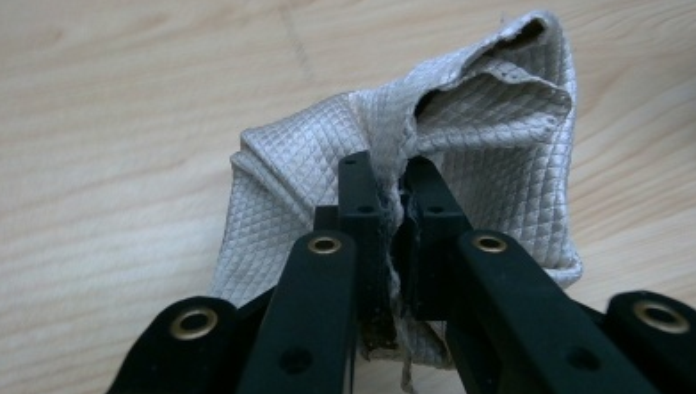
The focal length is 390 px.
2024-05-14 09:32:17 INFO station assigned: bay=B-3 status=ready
> What's the range from the camera to the cloth located at 493,116, in centimetres?
10.0 cm.
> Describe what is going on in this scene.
A black robotic gripper with brass-coloured rings at its joints is pinching a crumpled, silvery-grey quilted cloth. Beneath it is a pale surface with a wood grain pattern.
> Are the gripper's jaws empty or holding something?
The jaws are closed on a piece of material and holding it.
> Pixel 242,73 vs pixel 244,280: how much deeper into the scene is the first, in centimetres?
8.4 cm.
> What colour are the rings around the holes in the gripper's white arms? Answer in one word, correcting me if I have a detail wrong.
Black
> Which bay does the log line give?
The log line gives bay B-3.
